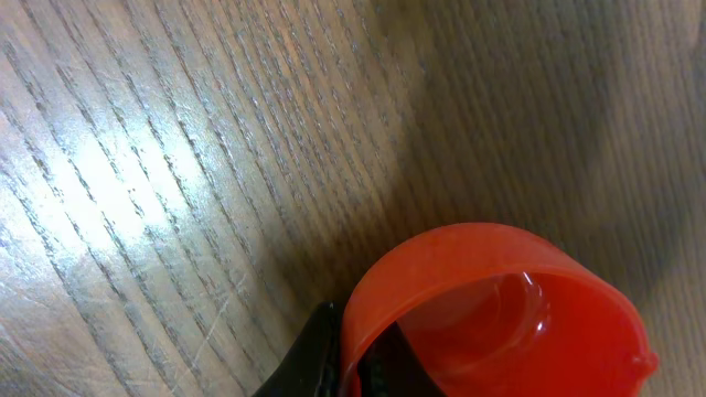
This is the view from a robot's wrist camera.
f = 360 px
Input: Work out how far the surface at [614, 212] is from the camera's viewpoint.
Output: 107 mm.
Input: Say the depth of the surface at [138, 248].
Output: 86 mm.
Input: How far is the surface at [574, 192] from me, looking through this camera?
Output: 103 mm.
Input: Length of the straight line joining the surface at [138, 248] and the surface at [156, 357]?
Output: 30 mm.
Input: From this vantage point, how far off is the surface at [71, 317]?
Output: 87 mm.
